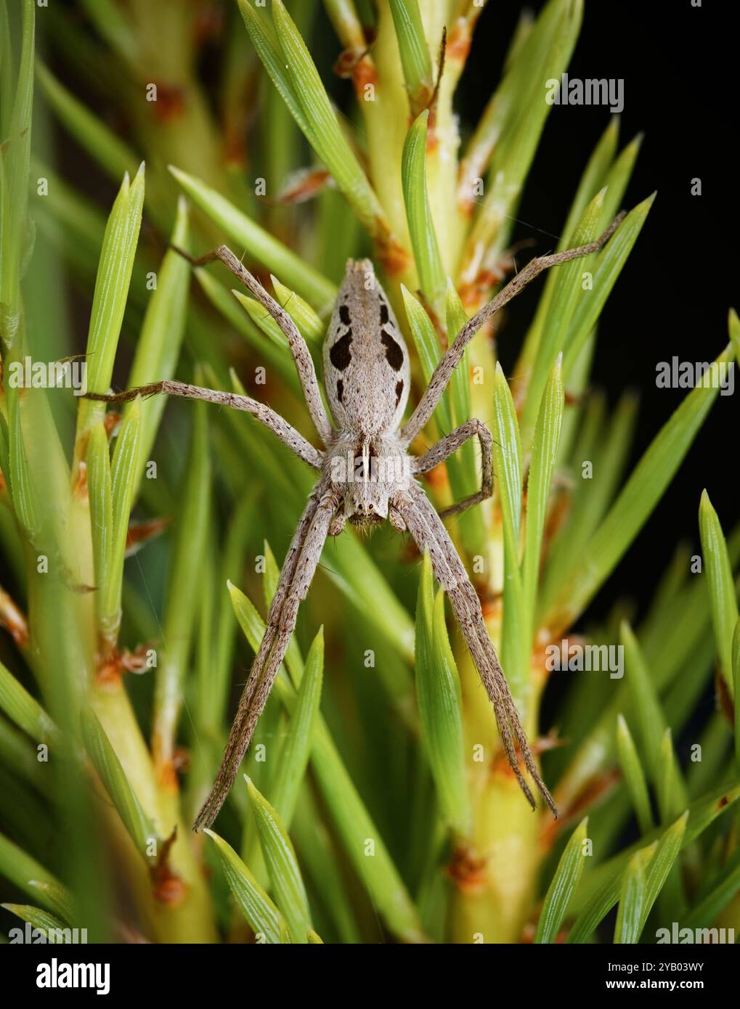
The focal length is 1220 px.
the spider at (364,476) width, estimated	0.019 m
